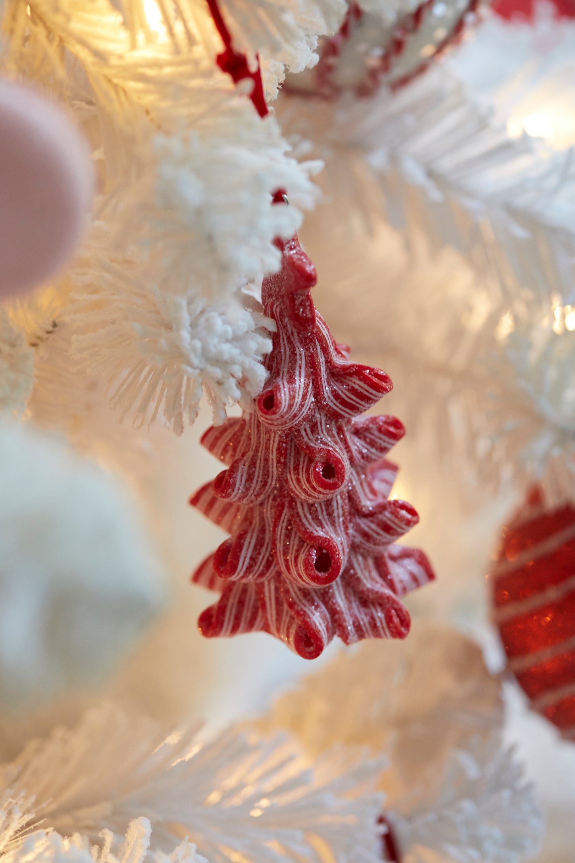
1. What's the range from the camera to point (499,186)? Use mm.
329 mm.
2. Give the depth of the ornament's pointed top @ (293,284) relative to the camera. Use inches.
9.1 in.
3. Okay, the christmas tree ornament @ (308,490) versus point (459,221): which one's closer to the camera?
The christmas tree ornament @ (308,490).
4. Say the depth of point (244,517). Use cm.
25.9 cm.
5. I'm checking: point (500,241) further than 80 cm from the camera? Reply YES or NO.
NO.
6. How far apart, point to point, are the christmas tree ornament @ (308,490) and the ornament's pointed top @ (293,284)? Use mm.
49 mm.
